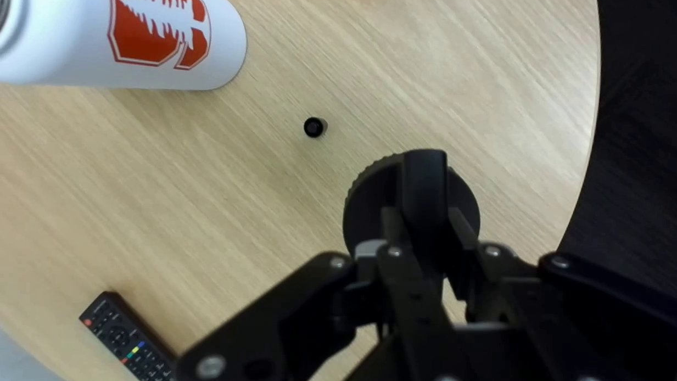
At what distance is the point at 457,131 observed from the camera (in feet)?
1.18

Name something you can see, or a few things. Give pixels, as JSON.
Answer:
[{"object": "round black ridge-rimmed lid", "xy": [375, 200]}]

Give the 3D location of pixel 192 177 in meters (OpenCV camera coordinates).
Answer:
(-0.151, -0.013, 0.420)

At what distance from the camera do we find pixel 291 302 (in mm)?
101

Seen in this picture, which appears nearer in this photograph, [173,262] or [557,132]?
[557,132]

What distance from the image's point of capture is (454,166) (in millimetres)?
367

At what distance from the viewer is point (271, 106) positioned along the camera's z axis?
38.7 cm

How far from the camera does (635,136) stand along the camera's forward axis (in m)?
1.00

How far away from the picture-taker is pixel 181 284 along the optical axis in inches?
17.82

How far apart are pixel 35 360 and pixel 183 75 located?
0.46m

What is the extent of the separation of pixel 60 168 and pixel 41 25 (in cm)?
31.7

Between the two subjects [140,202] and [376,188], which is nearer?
[376,188]

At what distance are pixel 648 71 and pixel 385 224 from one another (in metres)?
1.14

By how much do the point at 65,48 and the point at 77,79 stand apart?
0.108ft

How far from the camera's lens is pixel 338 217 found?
398 mm

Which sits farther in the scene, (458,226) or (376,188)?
(376,188)

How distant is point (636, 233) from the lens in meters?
1.06

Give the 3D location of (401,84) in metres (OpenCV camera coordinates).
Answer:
(0.056, -0.095, 0.359)
